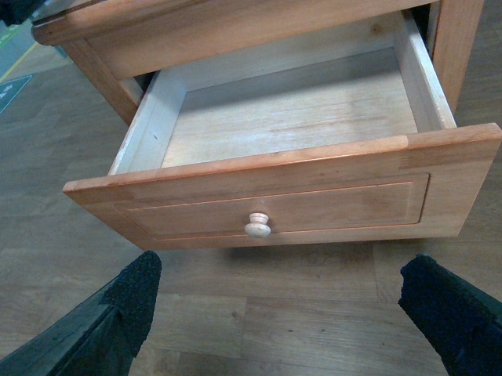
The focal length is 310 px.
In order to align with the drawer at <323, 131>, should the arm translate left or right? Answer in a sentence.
From the hand's current position, the drawer at <323, 131> is to the right.
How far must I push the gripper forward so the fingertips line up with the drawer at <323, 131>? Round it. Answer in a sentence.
Measured along the approach axis, the fingertips are short of the drawer at <323, 131> by 30 cm.
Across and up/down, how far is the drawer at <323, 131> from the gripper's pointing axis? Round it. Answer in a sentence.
The alignment correction needed for the drawer at <323, 131> in gripper coordinates is 8 cm to the right and 6 cm down.
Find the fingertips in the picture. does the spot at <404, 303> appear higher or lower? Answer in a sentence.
In the picture, the spot at <404, 303> appears lower than the fingertips.
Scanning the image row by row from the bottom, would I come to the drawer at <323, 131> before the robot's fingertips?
No.
